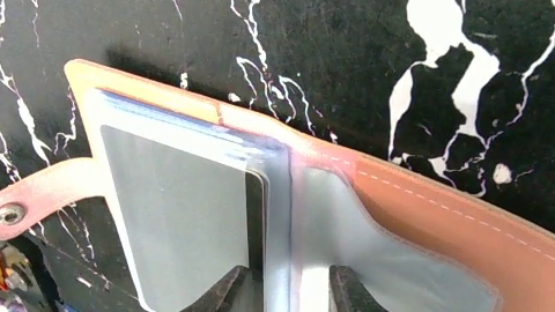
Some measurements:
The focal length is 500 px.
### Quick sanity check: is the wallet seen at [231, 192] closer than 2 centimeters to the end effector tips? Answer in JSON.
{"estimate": false}

